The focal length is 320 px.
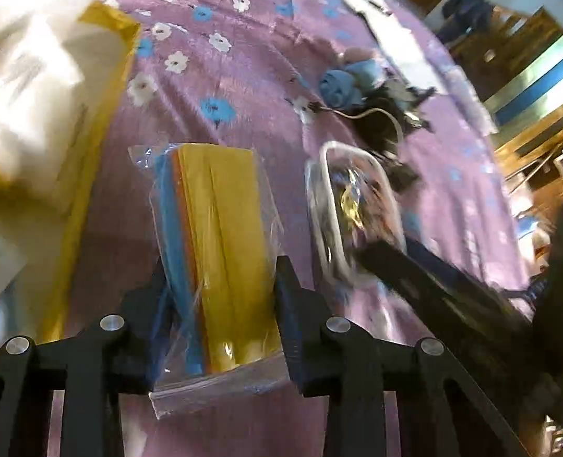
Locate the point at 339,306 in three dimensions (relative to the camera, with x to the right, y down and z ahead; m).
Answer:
(0.040, 0.053, 0.212)

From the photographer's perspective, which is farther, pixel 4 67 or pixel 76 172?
pixel 76 172

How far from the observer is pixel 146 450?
0.120 m

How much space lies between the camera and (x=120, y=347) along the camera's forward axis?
0.223 ft

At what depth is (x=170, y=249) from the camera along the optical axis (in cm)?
9.5

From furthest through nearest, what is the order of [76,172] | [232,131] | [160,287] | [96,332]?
[232,131], [76,172], [160,287], [96,332]

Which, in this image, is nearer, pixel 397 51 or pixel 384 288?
pixel 384 288

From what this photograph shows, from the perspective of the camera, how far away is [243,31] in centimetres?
26.4

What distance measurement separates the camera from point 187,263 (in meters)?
0.094

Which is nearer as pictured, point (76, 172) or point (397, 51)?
point (76, 172)

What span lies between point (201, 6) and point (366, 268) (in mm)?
272

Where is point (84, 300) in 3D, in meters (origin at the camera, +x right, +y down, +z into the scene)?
(-0.094, 0.039, 0.134)

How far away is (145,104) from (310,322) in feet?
0.579

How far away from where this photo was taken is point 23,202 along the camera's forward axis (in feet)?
0.365

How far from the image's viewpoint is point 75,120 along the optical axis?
13.0cm

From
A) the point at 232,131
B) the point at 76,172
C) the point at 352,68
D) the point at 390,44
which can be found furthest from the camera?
the point at 390,44

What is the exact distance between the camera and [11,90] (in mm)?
85

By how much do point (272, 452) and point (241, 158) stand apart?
0.158m

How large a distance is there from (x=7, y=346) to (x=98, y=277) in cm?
9.0

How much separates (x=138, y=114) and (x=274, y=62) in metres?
0.146

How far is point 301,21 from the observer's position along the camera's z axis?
1.073 ft

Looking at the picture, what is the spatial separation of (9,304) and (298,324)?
101 mm

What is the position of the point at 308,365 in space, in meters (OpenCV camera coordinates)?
(0.007, 0.033, 0.074)
